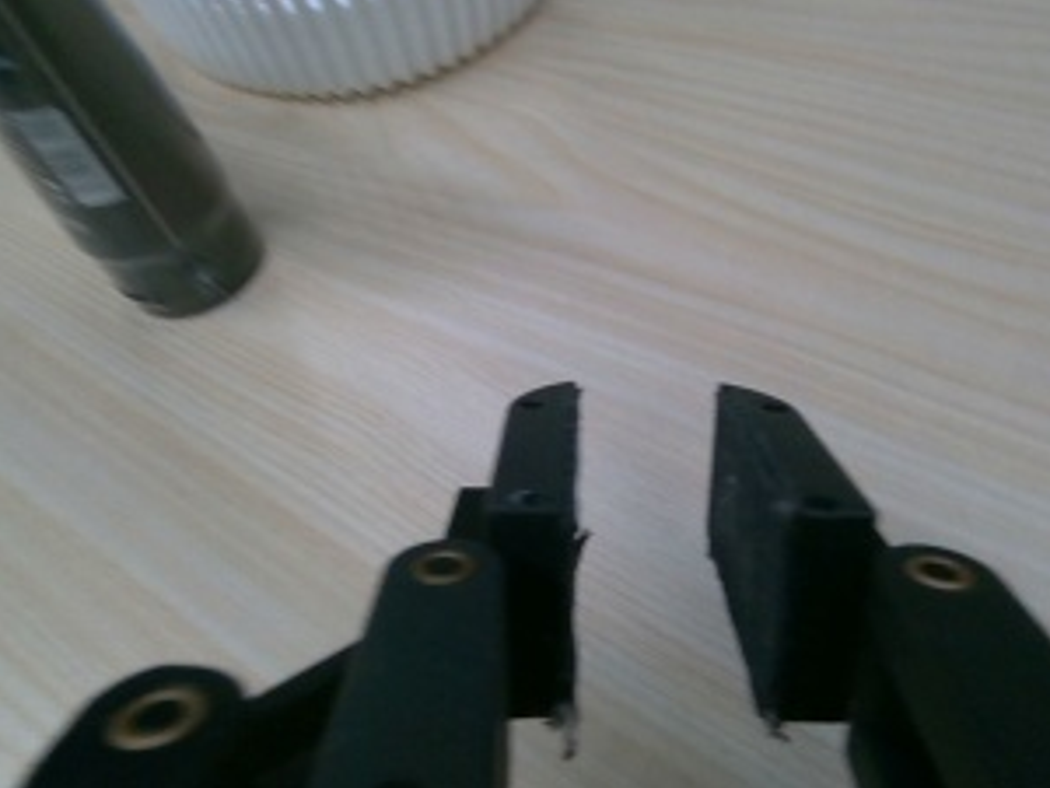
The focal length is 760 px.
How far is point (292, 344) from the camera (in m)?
0.185
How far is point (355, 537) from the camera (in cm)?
15.3
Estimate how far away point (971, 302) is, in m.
0.170
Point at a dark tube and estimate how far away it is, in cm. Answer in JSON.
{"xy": [92, 141], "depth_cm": 15.3}
